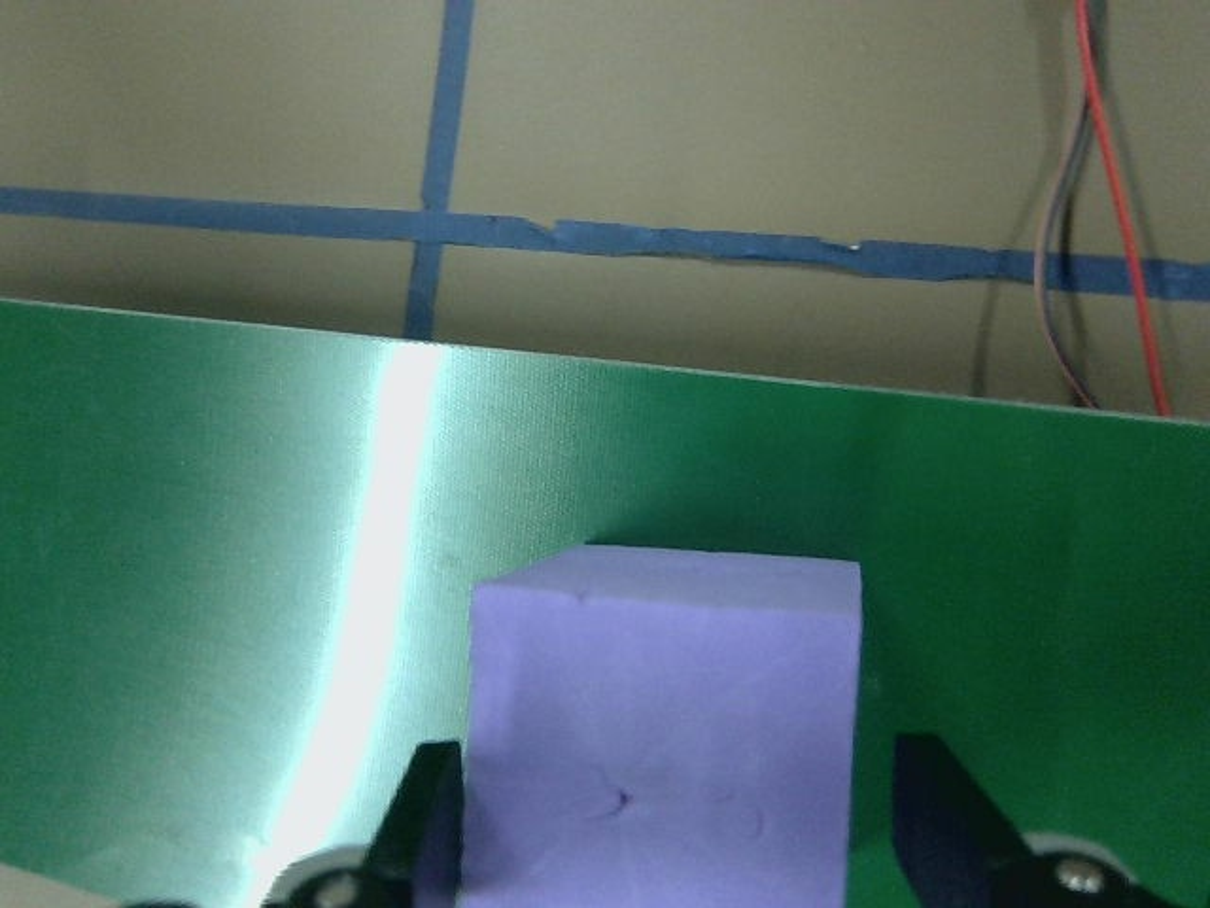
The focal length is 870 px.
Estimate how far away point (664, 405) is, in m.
0.19
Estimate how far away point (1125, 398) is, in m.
0.23
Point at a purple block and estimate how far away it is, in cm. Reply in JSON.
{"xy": [666, 695], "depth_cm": 13.4}
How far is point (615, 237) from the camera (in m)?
0.26
